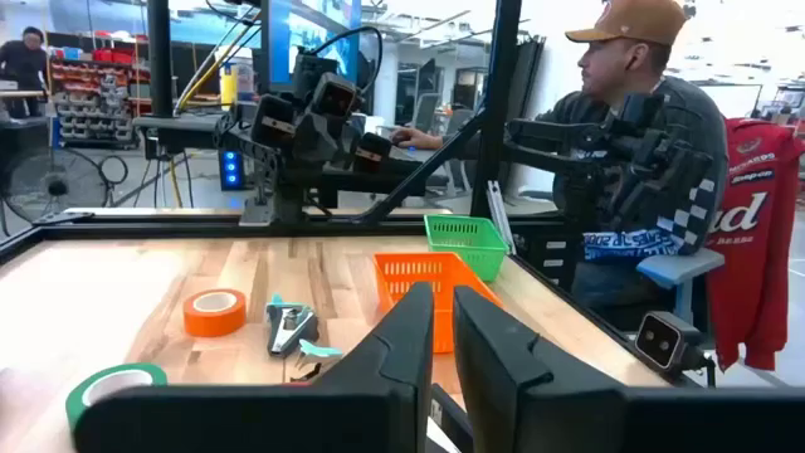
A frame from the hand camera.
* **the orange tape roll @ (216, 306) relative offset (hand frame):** left by 0.21 m, down by 0.17 m, forward by 0.28 m
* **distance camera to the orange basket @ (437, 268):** 0.53 m
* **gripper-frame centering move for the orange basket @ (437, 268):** right by 0.03 m, down by 0.17 m
